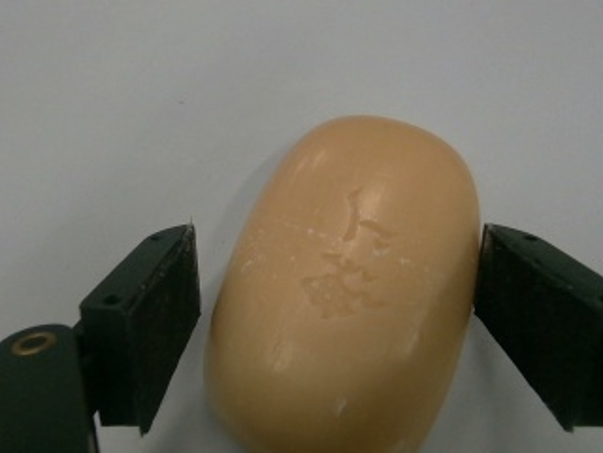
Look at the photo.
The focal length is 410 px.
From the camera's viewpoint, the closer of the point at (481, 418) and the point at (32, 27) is the point at (481, 418).
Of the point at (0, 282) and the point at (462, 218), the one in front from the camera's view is the point at (462, 218).
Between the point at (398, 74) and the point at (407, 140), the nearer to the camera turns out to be the point at (407, 140).
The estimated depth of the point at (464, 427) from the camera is 101 mm.
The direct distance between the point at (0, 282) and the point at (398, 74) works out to 143 mm.
